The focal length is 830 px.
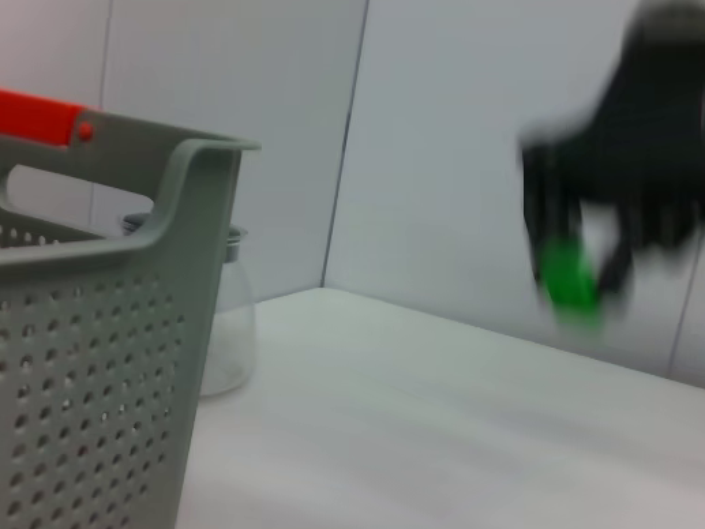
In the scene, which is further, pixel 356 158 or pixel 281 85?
pixel 356 158

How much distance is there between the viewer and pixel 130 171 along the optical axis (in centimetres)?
41.7

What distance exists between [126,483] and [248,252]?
523 mm

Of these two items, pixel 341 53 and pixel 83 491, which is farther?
pixel 341 53

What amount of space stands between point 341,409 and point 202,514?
0.629 ft

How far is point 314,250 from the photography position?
0.968m

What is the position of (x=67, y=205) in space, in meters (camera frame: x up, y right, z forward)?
(0.044, -0.210, 0.611)

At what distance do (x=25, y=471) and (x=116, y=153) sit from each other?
191mm

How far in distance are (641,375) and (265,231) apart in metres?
0.405

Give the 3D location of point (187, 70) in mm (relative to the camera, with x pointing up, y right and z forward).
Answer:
(165, -139, 702)

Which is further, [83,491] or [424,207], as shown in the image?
[424,207]

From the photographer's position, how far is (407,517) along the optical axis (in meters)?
0.464

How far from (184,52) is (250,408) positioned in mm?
308

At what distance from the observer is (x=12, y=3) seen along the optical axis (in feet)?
1.758

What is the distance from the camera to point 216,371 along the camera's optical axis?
586mm

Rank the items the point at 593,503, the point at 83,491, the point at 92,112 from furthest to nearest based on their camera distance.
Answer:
the point at 593,503, the point at 92,112, the point at 83,491

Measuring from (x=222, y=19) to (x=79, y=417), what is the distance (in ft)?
1.680

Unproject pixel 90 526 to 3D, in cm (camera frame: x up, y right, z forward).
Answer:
(-9.9, -9.9, 31.5)

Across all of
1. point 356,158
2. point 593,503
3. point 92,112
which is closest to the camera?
point 92,112

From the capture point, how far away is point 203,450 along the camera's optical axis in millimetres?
506

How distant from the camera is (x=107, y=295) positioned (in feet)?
0.958

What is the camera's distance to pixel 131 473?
1.098ft

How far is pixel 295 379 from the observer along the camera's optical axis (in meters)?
0.656
